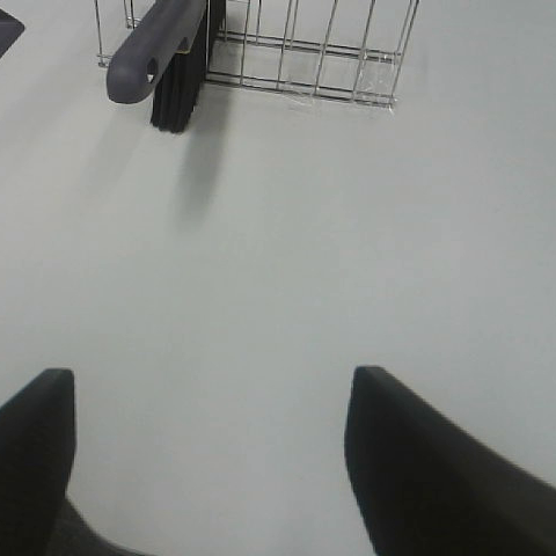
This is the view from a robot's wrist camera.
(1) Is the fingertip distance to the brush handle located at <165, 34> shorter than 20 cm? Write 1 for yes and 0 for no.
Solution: 0
